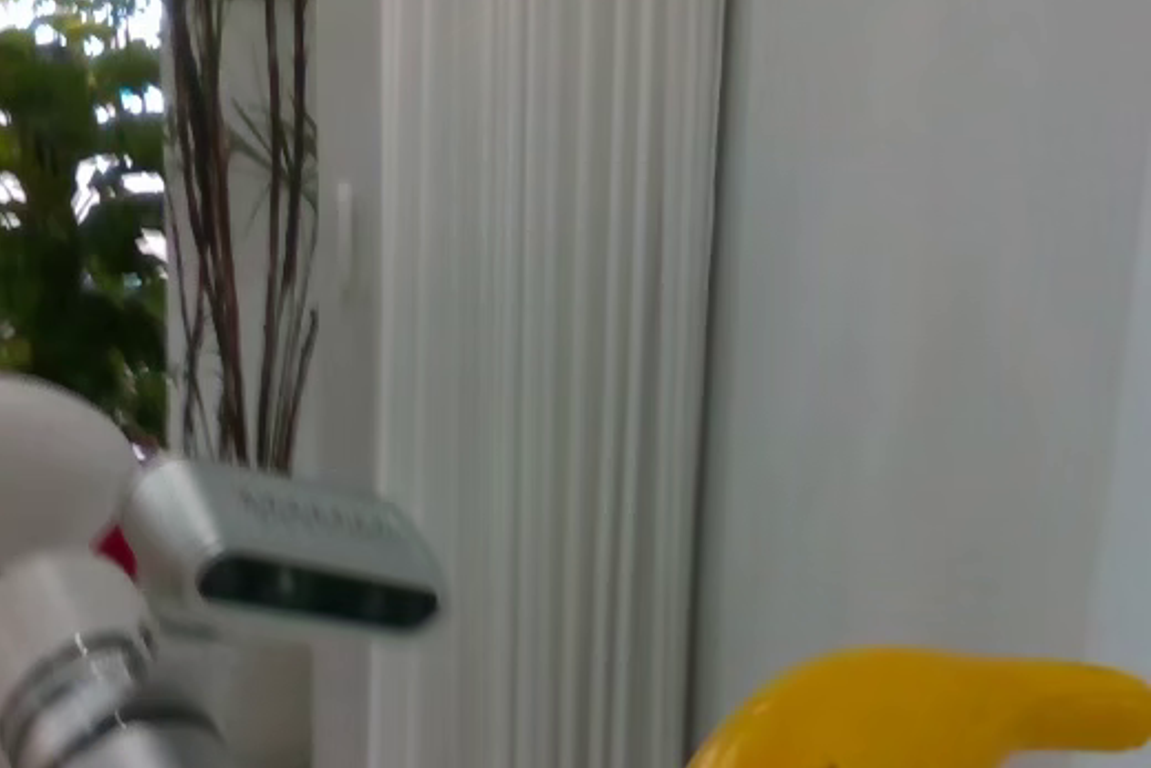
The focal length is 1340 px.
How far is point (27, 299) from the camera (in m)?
2.88
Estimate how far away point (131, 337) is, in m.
2.91
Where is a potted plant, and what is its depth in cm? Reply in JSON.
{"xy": [69, 171], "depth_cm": 281.2}
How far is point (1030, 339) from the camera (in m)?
0.94
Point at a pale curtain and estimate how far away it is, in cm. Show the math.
Position in the image: (554, 304)
Opposite edges: (376, 419), (699, 422)
Span in pixels = sqrt((699 - 376)**2 + (422 - 419)**2) = 323 px
Actual span ~ 39.0 cm
Distance from the camera = focal length * actual span / span in pixels = 1340 * 39.0 / 323 = 161.8 cm
